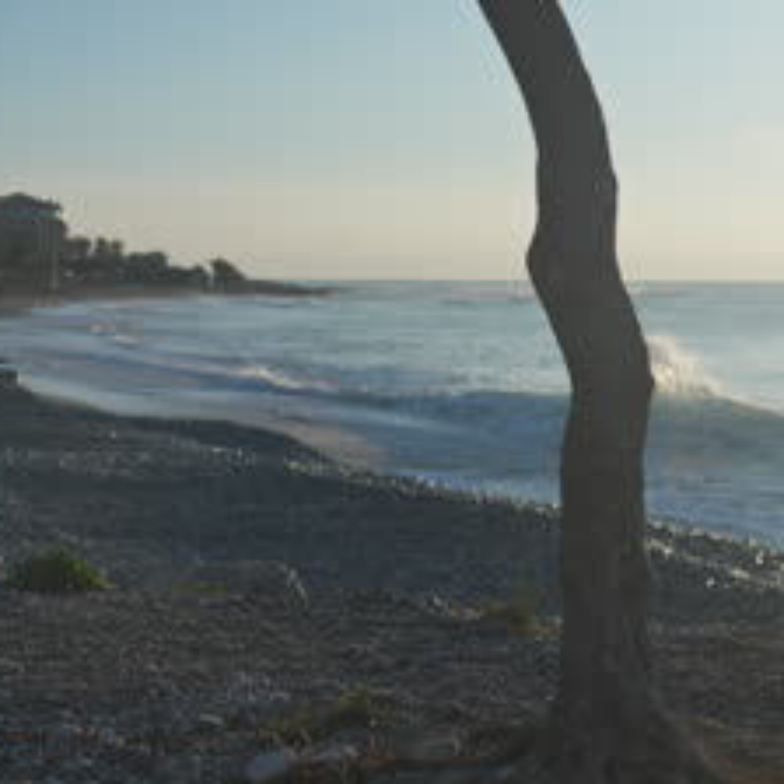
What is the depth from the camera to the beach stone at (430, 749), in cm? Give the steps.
Edges: (396, 753), (464, 746)
Real size parallel to the image plane ≈ 23.4 cm
Size in pixels = √((464 − 396)² + (753 − 746)²) = 68 px
Focal length ≈ 1460 px
Depth = focal length × real size / size in pixels = 1460 × 23.4 / 68 = 502.4 cm
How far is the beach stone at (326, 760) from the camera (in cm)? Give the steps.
Edges: (300, 757), (358, 760)
Real size parallel to the image plane ≈ 19.8 cm
Size in pixels = √((358 − 300)² + (760 − 757)²) = 58 px
Depth = focal length × real size / size in pixels = 1460 × 19.8 / 58 = 498.4 cm
